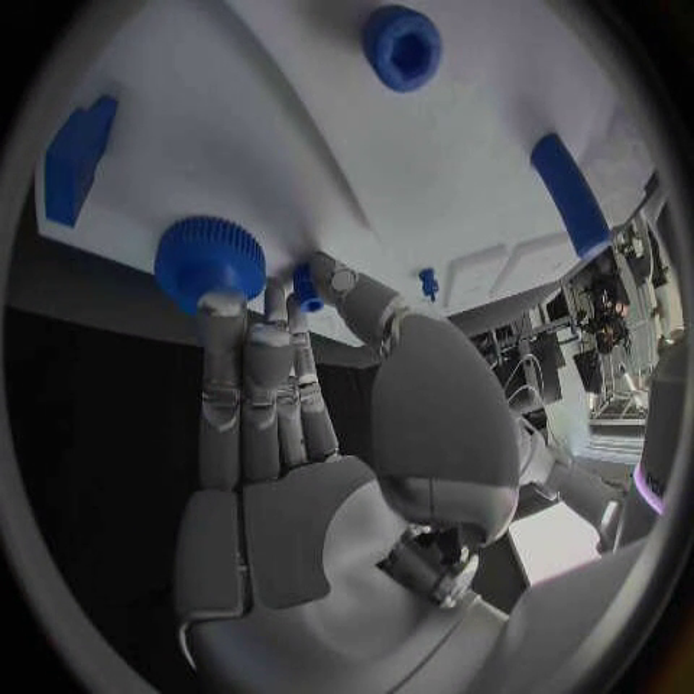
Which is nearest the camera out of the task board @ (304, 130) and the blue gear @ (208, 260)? The task board is in front.
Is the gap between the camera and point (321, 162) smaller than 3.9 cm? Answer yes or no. No.
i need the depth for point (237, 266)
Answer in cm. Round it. Roughly 8 cm from the viewpoint.
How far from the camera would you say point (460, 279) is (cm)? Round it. The camera is 15 cm from point (460, 279).
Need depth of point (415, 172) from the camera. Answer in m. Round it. The depth is 0.07 m.
